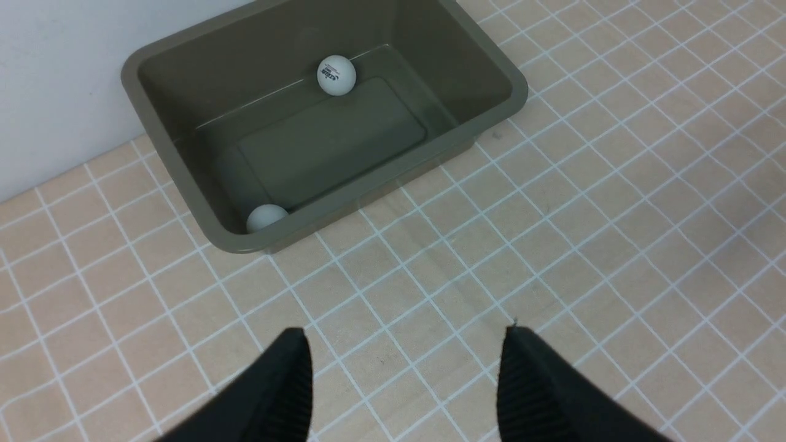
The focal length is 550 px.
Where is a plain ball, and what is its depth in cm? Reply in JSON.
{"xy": [336, 75], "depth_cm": 56.4}
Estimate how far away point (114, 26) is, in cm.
46.1
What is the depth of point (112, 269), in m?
0.488
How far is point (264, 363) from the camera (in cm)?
9.8
